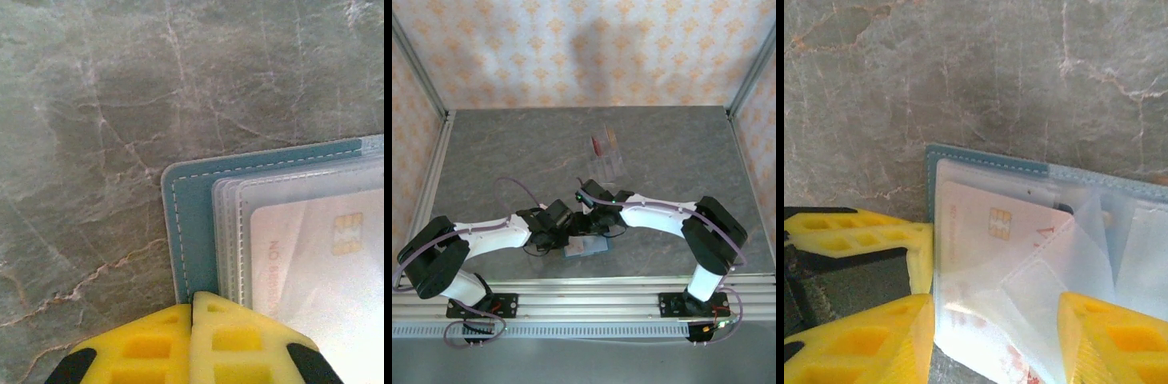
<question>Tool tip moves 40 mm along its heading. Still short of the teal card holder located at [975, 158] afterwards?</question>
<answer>yes</answer>
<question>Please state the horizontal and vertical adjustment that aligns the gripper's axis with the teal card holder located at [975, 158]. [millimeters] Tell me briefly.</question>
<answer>The offset is 8 mm to the left and 27 mm up.</answer>
